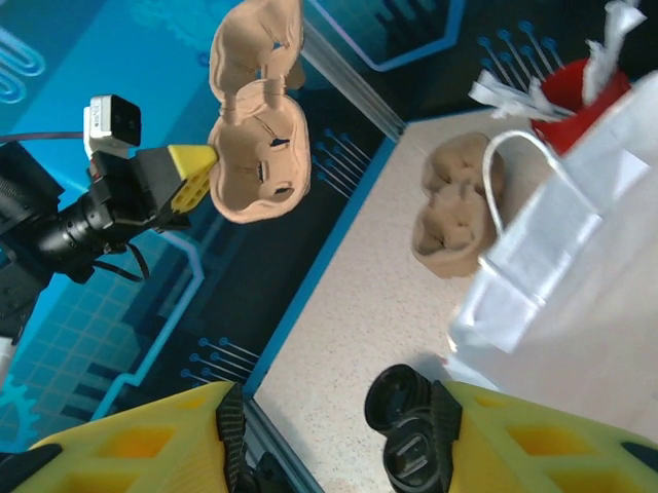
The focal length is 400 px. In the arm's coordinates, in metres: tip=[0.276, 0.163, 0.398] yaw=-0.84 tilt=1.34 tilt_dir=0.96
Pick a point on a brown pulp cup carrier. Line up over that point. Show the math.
Brown pulp cup carrier: pixel (257, 134)
Going straight down, the gripper lands: below the picture
Gap right in the picture ~ -0.115 m
Gap up in the picture ~ 0.298 m
Picture right, in the arm's axes = (cos(yaw), sin(yaw)) = (cos(-0.84), sin(-0.84)) = (0.667, -0.745)
Picture up, in the arm's axes = (-sin(yaw), cos(yaw)) = (0.745, 0.667)
Move = gap right * picture right + gap up * picture up = -0.115 * (0.667, -0.745) + 0.298 * (0.745, 0.667) = (0.145, 0.284) m
New position = tip + move = (0.276, 0.163) + (0.145, 0.284) = (0.421, 0.447) m
Length of the move = sqrt(0.145**2 + 0.284**2) = 0.319 m
Lined up to begin with (within 0.02 m)? 0.319 >= 0.02, so no
